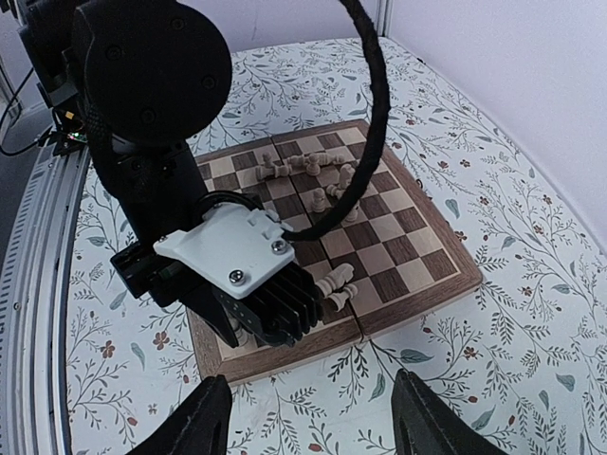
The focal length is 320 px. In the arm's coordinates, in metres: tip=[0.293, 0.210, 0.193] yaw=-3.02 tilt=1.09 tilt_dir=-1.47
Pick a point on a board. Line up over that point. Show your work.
Board: at (412, 263)
Where the gripper would land: (305, 420)
Offset right in the picture ≈ 0.109 m
Offset up in the picture ≈ 0.140 m
Picture right, in the arm's axes = (cos(yaw), sin(yaw)) = (cos(-3.02), sin(-3.02)) = (-0.993, -0.121)
Picture up, in the arm's axes = (-sin(yaw), cos(yaw)) = (0.121, -0.993)
Move = offset right × picture right + offset up × picture up = 0.109 × (-0.993, -0.121) + 0.140 × (0.121, -0.993) = (-0.091, -0.152) m
Goal = tip + move = (0.293, 0.210) + (-0.091, -0.152) = (0.202, 0.058) m
Length of the move = √((-0.091)² + (-0.152)²) = 0.177 m
Lined up to begin with (within 0.02 m)? 0.177 ≥ 0.02, so no
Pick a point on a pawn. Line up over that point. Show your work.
Pawn: at (319, 203)
Where the gripper would land: (305, 420)
Offset right in the picture ≈ 0.019 m
Offset up in the picture ≈ 0.215 m
Picture right, in the arm's axes = (cos(yaw), sin(yaw)) = (cos(-3.02), sin(-3.02)) = (-0.993, -0.121)
Picture up, in the arm's axes = (-sin(yaw), cos(yaw)) = (0.121, -0.993)
Move = offset right × picture right + offset up × picture up = 0.019 × (-0.993, -0.121) + 0.215 × (0.121, -0.993) = (0.007, -0.216) m
Goal = tip + move = (0.293, 0.210) + (0.007, -0.216) = (0.300, -0.006) m
Length of the move = √(0.007² + (-0.216)²) = 0.216 m
Lined up to begin with (within 0.02 m)? 0.216 ≥ 0.02, so no
